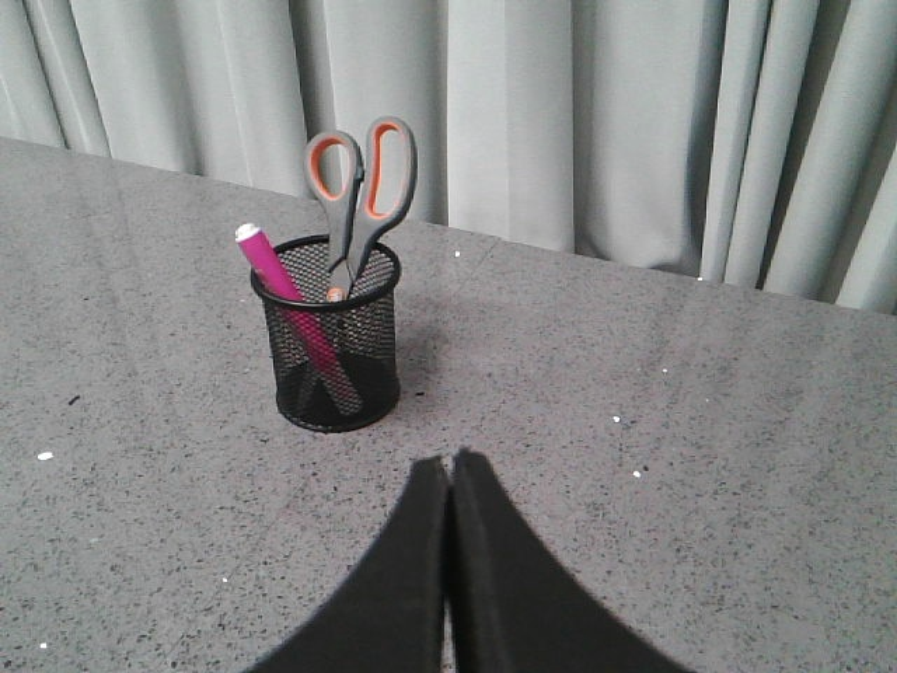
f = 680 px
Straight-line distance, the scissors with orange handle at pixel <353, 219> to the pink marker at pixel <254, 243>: 0.068m.
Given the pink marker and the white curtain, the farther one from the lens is the white curtain.
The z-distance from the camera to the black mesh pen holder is 0.418m.
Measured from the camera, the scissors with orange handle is 0.432m away.
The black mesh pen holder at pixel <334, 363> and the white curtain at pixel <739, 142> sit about 0.381m from each other.
